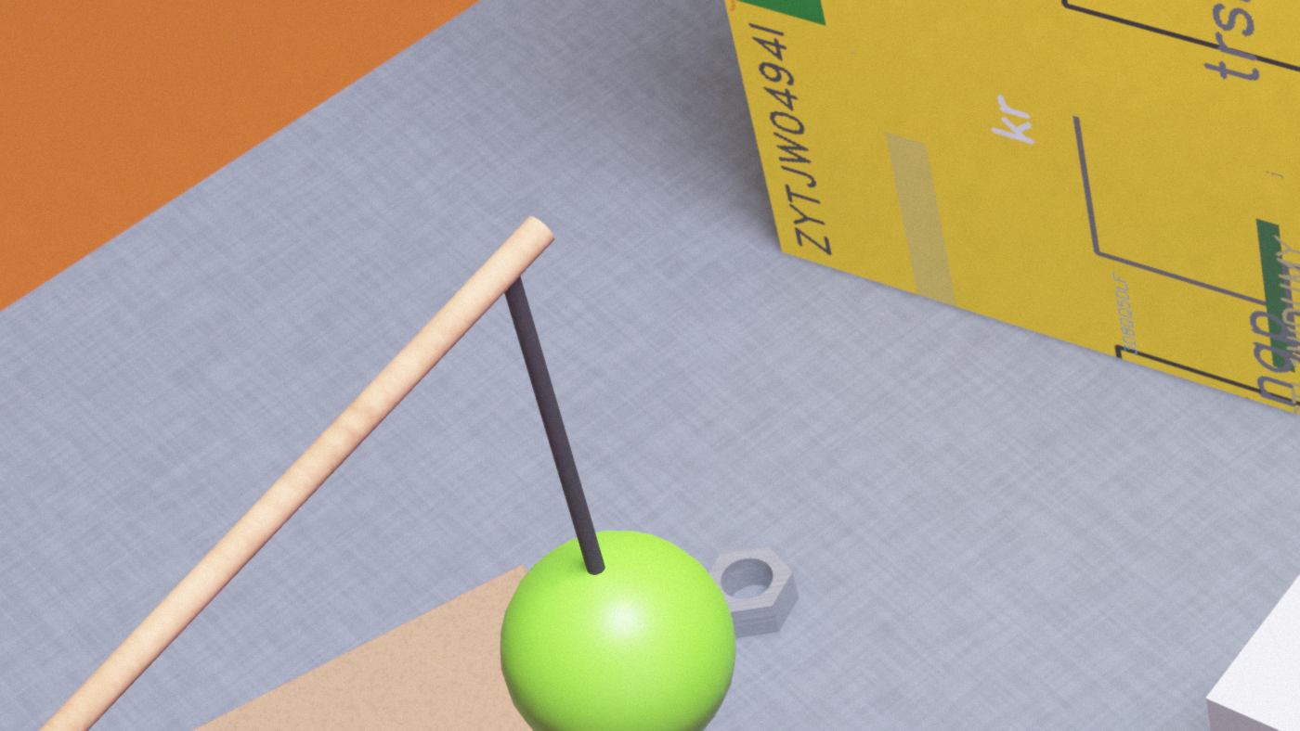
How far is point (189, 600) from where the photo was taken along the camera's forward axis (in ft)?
2.146

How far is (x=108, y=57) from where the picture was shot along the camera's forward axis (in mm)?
2561

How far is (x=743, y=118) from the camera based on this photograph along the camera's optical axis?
3.861ft

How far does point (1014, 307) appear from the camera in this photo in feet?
3.612

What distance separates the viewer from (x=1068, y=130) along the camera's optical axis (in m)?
1.039

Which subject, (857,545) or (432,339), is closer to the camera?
(432,339)

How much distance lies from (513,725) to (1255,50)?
0.223 m

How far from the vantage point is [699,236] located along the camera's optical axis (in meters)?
1.149

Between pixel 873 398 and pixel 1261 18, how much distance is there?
0.563ft

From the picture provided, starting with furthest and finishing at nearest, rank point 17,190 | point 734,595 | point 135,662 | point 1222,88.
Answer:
1. point 17,190
2. point 734,595
3. point 1222,88
4. point 135,662

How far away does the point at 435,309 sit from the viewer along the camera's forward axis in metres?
1.149

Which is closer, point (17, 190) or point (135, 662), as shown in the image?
point (135, 662)

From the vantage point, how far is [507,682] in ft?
2.419

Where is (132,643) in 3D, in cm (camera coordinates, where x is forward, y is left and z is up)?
(65.1, 7.7, -4.1)

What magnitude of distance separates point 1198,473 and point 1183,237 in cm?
6.0

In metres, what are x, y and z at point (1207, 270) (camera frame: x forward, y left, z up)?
(1.048, -0.133, 0.023)

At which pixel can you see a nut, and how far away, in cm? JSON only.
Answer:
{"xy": [756, 572], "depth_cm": 106.1}

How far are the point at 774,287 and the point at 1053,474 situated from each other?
101mm
